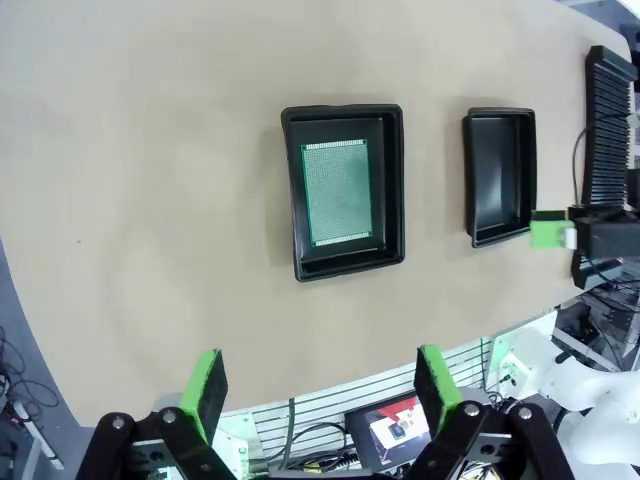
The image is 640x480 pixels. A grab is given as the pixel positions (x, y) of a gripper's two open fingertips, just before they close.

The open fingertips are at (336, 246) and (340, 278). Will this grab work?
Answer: Yes

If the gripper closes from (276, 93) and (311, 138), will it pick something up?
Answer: Yes

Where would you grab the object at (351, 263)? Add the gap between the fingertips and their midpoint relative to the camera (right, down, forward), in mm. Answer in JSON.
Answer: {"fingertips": [[374, 189], [407, 187]], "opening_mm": 46, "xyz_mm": [86, -68, 430]}

